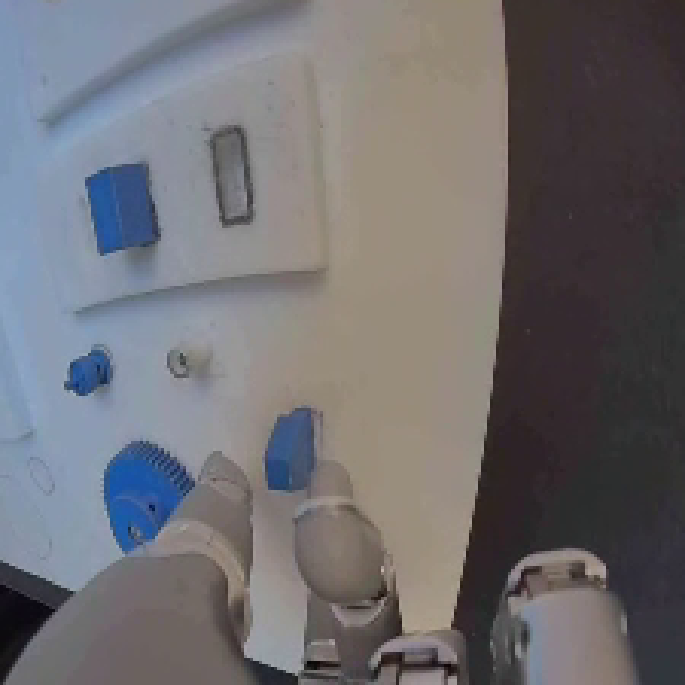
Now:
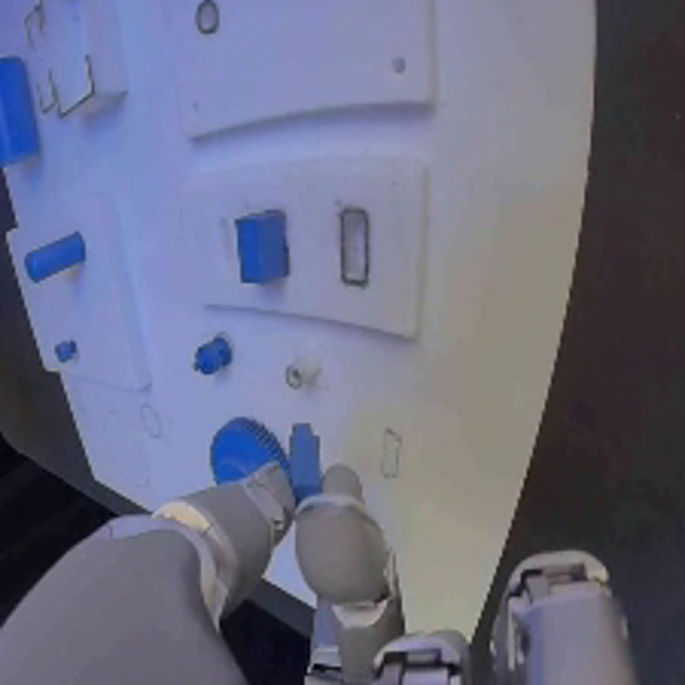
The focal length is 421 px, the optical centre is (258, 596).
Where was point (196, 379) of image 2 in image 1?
[73, 403]
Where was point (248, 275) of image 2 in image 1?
[107, 244]
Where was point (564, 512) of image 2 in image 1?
[546, 446]
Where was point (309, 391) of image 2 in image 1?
[201, 383]
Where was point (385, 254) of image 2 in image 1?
[269, 172]
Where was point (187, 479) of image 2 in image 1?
[86, 534]
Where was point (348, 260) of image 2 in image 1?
[227, 196]
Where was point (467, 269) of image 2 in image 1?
[374, 166]
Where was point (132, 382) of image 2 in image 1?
[12, 430]
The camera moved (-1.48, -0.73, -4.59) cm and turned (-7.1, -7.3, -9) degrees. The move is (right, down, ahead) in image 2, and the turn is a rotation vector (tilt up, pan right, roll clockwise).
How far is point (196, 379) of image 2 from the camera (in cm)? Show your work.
Match in image 1: (73, 403)
Lens distortion: too large to triangulate
Estimated depth ≈ 23.7 cm
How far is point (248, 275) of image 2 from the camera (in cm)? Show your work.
Match in image 1: (107, 244)
Lens distortion: too large to triangulate
Estimated depth ≈ 14.8 cm
